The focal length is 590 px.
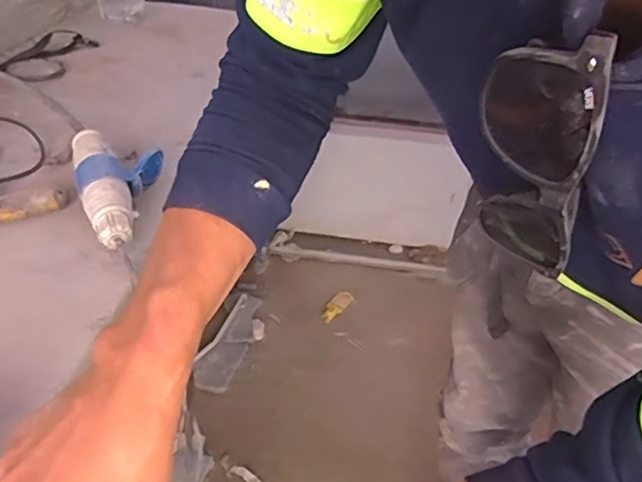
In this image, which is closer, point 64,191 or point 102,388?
point 102,388

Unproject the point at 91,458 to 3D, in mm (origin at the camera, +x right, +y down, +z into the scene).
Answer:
(-118, 113, 307)

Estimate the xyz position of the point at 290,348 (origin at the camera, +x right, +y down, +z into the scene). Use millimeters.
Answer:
(-79, 280, 1542)

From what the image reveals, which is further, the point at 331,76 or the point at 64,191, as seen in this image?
the point at 64,191

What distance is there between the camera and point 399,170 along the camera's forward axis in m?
1.75

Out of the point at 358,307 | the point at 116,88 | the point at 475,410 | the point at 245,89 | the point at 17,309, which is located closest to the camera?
the point at 245,89

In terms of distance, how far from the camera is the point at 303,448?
1.30 metres

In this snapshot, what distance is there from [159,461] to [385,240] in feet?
5.29

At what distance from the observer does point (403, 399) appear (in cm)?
140.9

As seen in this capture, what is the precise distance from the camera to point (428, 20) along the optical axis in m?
0.28

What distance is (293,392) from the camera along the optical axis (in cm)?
143.6

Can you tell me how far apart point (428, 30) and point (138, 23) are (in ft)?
3.70

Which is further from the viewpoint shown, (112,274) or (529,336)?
(529,336)

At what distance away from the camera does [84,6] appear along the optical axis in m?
1.28

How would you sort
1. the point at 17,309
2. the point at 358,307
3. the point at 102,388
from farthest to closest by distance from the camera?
the point at 358,307 > the point at 17,309 > the point at 102,388

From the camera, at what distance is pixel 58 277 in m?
0.57

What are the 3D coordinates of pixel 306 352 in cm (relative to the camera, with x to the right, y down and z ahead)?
(-3.7, 29.1, 154.6)

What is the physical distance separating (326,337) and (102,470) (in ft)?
4.27

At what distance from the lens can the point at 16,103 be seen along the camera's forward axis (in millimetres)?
901

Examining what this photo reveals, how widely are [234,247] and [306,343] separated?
48.21 inches

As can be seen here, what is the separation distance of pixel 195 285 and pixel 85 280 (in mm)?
273

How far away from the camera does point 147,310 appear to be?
33.8 centimetres

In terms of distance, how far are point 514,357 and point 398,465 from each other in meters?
0.62
